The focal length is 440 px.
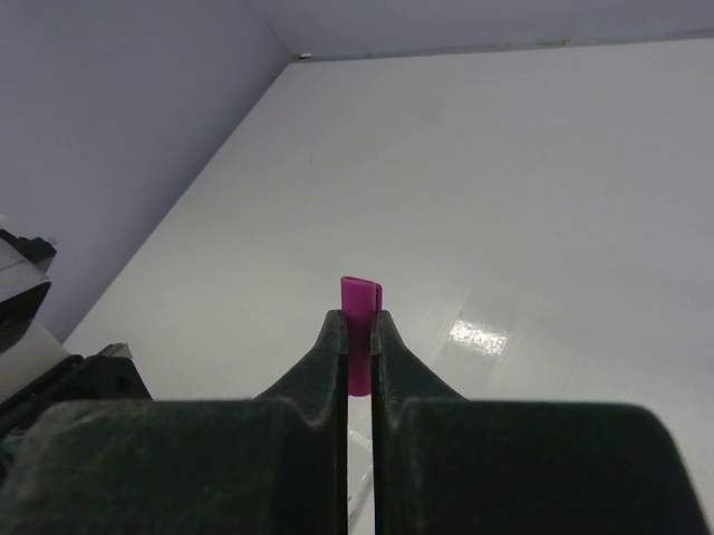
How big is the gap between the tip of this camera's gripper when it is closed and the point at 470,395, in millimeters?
227

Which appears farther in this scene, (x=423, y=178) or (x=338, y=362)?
(x=423, y=178)

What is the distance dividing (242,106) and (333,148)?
29.9 cm

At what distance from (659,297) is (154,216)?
0.712 m

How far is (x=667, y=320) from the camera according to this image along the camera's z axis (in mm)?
311

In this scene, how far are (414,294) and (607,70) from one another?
320 millimetres

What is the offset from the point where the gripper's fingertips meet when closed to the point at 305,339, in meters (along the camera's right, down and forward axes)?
(-0.059, 0.051, 0.296)

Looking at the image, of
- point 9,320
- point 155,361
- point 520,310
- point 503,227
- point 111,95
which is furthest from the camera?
point 111,95

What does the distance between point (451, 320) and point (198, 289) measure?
344 mm

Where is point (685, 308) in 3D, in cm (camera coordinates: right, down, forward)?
(23.0, 2.5, 31.0)

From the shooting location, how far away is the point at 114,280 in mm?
676

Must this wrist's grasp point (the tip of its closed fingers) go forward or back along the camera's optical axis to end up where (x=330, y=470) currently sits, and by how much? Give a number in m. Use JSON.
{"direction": "back", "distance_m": 0.095}

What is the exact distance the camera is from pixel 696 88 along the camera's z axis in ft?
1.317

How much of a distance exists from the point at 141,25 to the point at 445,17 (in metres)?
0.444

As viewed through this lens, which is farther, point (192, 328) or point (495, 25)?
point (495, 25)

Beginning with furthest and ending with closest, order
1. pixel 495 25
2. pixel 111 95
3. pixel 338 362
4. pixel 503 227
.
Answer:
pixel 111 95, pixel 495 25, pixel 503 227, pixel 338 362

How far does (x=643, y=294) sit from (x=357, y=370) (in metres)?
0.294

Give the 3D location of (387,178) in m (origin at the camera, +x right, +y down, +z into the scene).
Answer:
(0.028, -0.112, 0.521)

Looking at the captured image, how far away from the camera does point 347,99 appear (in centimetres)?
65.5

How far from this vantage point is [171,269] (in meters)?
0.621

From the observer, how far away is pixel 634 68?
446 millimetres

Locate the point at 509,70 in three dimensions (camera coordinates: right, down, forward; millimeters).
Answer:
(177, -248, 531)

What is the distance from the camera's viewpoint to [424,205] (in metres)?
0.473

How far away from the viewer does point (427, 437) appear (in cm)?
3.3

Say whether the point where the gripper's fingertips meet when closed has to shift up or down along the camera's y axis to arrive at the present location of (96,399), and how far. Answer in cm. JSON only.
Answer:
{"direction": "down", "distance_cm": 3.3}

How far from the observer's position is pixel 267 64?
0.811 m
